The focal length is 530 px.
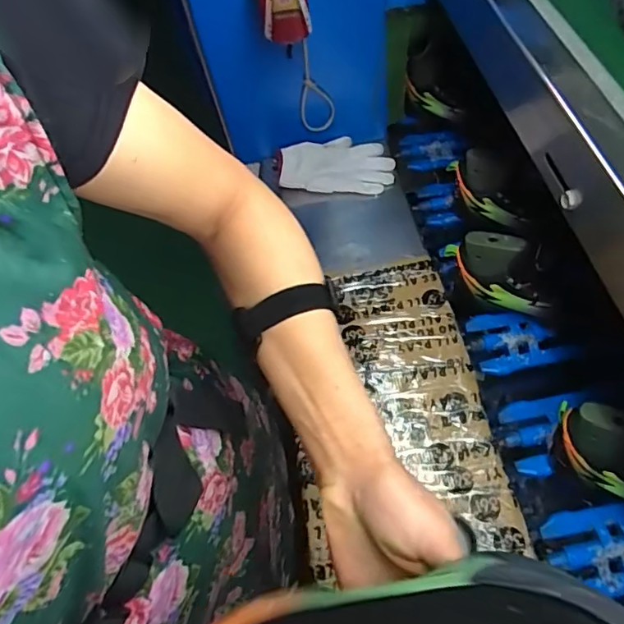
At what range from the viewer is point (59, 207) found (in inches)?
9.64

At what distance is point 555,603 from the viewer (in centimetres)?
22.4

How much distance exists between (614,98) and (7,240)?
42.9 centimetres

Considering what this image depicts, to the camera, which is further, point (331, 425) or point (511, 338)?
point (511, 338)

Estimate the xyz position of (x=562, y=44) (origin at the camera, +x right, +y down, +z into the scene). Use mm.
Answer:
(229, -243, 440)

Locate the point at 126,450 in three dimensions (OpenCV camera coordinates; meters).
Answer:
(-0.091, 0.068, 0.283)

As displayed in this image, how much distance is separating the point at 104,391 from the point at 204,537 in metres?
0.213

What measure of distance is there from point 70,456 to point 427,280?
0.611 m

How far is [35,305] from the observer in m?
0.221

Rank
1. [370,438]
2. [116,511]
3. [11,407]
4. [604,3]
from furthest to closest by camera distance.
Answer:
[604,3]
[370,438]
[116,511]
[11,407]

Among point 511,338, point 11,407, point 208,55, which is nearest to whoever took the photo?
point 11,407

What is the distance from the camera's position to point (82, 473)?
0.790 ft

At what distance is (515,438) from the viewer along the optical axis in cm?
66.9

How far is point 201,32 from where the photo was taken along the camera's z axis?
77.7 cm

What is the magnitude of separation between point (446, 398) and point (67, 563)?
0.497 metres

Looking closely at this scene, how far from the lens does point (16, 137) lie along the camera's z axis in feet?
0.683

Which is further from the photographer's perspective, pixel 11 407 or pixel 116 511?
pixel 116 511

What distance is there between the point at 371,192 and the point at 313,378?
1.916 feet

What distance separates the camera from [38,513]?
0.750 feet

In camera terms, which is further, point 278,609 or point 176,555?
point 176,555

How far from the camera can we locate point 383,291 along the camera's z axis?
2.521 feet

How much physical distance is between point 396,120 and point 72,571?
897 millimetres

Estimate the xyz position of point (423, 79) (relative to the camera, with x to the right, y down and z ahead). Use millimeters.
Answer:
(210, -434, 929)
